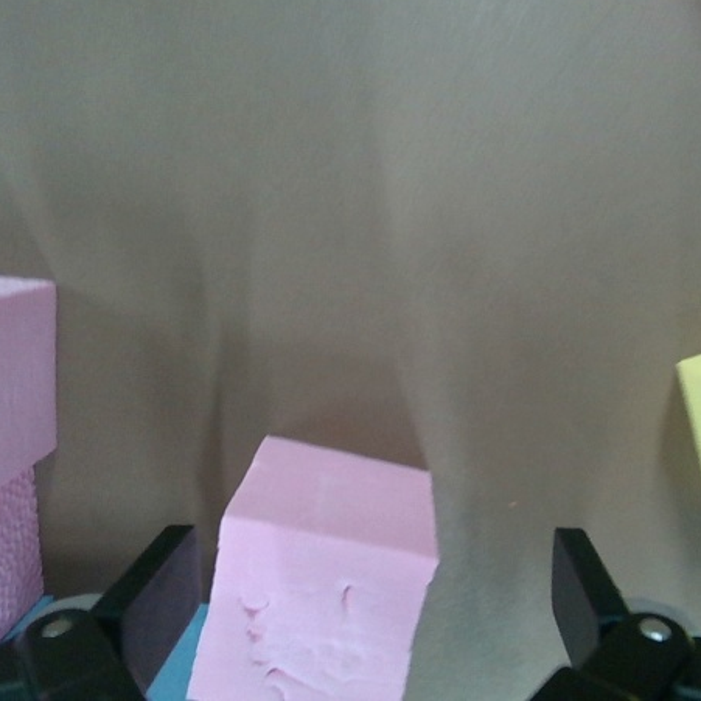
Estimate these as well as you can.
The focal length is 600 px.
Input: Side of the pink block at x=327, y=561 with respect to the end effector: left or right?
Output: Left
